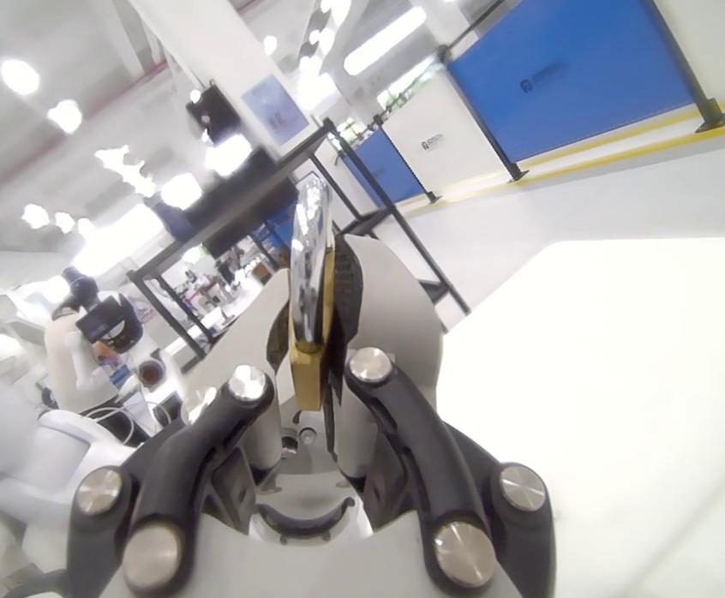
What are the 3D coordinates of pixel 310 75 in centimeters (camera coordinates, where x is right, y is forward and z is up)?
(-72.2, 564.1, 316.0)

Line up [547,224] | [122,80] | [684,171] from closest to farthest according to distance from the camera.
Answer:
[684,171] < [547,224] < [122,80]

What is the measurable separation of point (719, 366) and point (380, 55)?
6164 millimetres

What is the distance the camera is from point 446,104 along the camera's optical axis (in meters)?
3.44

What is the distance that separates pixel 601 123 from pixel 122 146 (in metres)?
5.16

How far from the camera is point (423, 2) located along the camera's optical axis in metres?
5.08

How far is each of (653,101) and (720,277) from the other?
7.880ft

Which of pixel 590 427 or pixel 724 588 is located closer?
pixel 724 588

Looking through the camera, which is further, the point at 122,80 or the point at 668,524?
the point at 122,80

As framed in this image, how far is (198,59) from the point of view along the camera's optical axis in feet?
10.81

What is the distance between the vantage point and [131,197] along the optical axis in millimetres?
5295

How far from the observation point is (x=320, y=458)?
203mm

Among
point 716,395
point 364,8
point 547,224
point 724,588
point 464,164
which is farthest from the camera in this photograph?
point 364,8

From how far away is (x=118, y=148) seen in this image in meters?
4.89

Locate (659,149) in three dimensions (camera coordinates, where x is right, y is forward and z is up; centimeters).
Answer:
(156.0, 220.2, 78.2)

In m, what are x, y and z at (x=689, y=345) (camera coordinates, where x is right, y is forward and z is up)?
(0.312, 0.411, -0.045)

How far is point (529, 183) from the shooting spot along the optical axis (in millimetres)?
3141

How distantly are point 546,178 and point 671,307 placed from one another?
281.3cm

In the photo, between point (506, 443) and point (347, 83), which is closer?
point (506, 443)

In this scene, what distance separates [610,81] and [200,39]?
10.031 feet

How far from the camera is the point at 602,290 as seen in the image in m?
0.56

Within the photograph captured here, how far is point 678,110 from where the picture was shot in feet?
7.16

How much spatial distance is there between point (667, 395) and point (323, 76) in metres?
6.25
